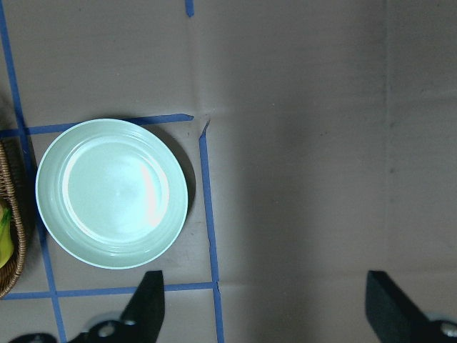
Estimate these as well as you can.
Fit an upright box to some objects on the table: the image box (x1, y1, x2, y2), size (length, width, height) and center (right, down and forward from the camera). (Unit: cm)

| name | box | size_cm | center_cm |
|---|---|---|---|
| light green plate | [36, 119, 188, 269] | [19.2, 18.9, 2.1] | [-15.1, 3.1, 43.8] |

